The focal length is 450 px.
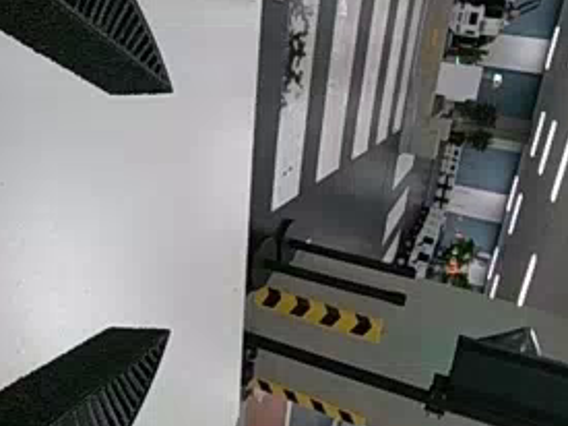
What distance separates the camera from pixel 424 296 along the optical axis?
9.600ft

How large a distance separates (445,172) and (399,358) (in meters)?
13.397

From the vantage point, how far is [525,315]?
9.112ft

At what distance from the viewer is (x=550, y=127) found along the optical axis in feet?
32.196

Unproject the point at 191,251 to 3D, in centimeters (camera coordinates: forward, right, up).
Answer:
(59.4, -11.8, -4.9)

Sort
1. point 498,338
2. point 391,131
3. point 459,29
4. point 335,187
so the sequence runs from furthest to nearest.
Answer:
1. point 459,29
2. point 391,131
3. point 335,187
4. point 498,338

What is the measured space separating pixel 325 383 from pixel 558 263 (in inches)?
209.82

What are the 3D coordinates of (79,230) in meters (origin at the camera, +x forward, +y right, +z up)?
(0.421, -0.181, -0.016)

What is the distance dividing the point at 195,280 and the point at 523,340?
1607 millimetres

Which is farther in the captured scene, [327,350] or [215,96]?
[327,350]

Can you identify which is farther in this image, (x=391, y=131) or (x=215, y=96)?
(x=391, y=131)

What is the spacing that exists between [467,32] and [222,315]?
351.56 inches

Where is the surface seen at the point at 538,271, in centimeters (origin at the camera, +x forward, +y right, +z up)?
(750.6, 450.8, -105.0)

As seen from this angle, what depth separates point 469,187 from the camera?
14.730m

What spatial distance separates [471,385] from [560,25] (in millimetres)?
13753

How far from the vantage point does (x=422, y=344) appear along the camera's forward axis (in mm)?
2464

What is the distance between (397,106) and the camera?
5.579m

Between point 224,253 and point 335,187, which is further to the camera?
point 335,187

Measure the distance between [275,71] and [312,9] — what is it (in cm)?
52.2

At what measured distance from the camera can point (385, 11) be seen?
13.082ft

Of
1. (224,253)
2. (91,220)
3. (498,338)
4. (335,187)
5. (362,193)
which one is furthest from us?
(362,193)

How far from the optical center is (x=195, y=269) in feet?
2.003

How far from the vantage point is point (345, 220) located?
4.504 m
